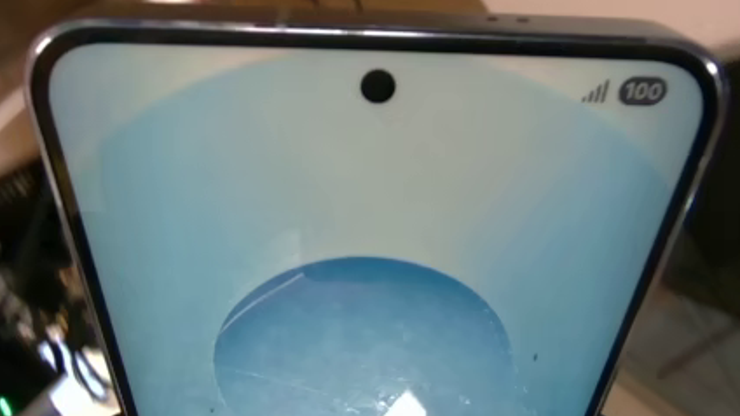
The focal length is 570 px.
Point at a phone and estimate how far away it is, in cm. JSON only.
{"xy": [372, 193], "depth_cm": 6.6}
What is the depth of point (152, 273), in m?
0.072
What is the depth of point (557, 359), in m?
0.080
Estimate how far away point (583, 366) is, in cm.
8.1
